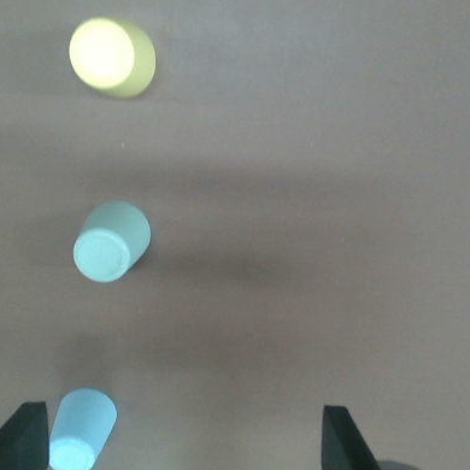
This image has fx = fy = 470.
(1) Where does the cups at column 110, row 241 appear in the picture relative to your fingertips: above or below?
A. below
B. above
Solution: B
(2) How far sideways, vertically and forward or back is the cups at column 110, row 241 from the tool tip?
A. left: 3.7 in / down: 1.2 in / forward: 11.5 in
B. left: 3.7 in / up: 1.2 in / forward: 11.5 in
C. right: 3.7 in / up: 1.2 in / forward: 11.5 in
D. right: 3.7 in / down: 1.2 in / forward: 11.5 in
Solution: B
